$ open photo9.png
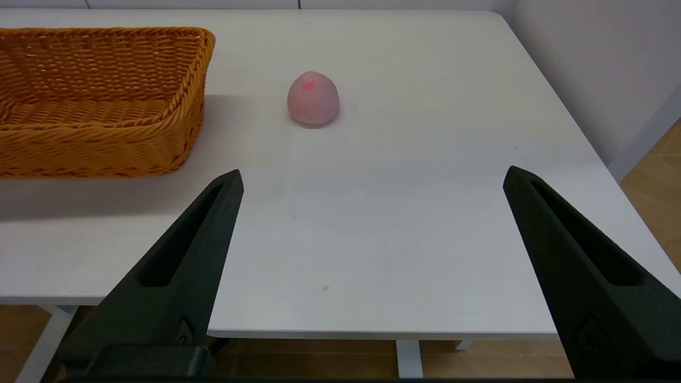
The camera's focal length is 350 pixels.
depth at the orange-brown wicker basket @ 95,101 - 44.1 centimeters.
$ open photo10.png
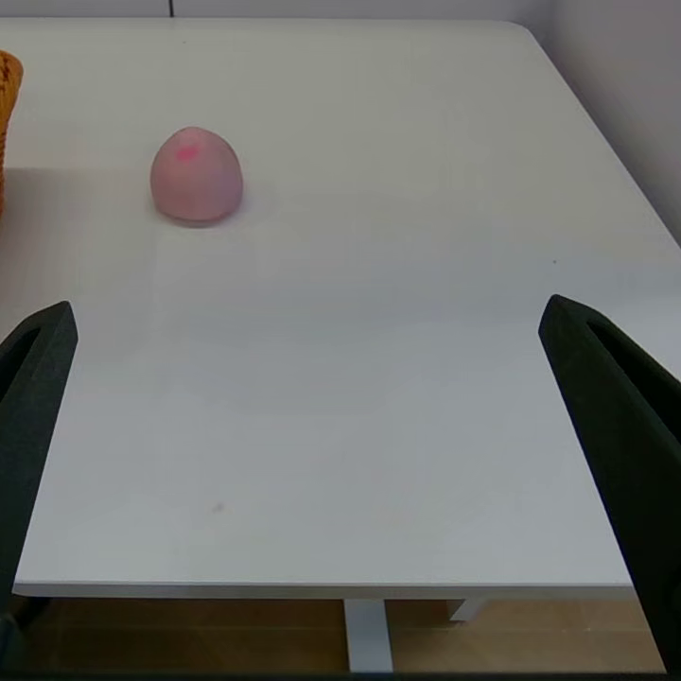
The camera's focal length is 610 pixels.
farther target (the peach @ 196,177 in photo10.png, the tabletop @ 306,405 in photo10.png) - The peach.
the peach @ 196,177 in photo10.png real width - 6.0 centimeters.
